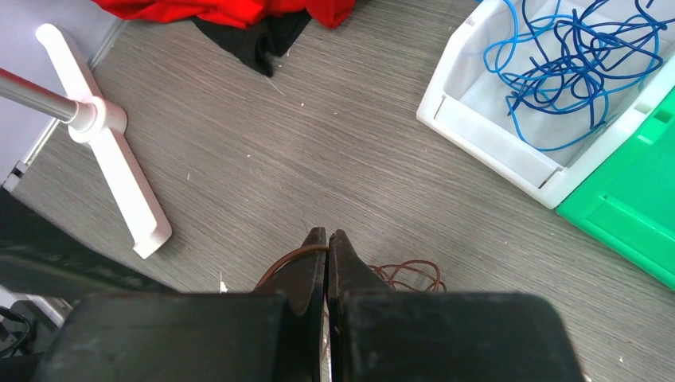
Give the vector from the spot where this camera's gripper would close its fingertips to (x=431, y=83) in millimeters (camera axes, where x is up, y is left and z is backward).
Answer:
(101, -76, -105)

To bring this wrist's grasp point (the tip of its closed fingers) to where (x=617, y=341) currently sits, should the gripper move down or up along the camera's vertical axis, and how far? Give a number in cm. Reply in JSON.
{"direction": "down", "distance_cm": 7.9}

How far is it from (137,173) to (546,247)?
38.3 cm

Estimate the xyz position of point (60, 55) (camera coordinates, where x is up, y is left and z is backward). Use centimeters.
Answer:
(17.7, 34.6, -43.0)

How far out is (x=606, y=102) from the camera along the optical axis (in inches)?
9.63

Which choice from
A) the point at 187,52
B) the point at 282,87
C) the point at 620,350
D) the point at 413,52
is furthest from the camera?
the point at 187,52

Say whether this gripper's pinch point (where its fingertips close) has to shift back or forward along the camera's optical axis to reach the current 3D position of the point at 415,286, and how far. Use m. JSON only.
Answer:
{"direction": "forward", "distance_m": 0.120}

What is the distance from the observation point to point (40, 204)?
400 millimetres

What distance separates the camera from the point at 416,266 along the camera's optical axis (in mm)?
273

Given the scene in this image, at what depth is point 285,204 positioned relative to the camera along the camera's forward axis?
12.48 inches

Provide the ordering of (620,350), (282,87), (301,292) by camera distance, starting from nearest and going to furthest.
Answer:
1. (301,292)
2. (620,350)
3. (282,87)

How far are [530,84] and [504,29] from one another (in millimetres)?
50

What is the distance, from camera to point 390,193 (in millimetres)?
294

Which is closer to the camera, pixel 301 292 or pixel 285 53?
pixel 301 292

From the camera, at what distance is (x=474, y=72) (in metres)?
0.28

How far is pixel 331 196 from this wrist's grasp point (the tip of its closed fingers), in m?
0.16

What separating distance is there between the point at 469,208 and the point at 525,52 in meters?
0.14

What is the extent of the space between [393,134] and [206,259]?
209 millimetres

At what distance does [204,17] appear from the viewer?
38.4cm

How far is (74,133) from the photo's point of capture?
0.38 metres

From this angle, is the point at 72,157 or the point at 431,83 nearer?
the point at 431,83

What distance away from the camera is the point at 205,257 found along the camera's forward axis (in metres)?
0.33

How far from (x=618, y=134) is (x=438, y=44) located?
0.18 metres

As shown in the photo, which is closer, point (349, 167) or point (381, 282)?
point (381, 282)

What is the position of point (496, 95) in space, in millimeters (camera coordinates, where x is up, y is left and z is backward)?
(84, -137, -288)

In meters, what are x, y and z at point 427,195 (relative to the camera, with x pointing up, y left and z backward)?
(0.000, -0.078, -0.285)

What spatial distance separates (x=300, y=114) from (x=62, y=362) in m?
0.32
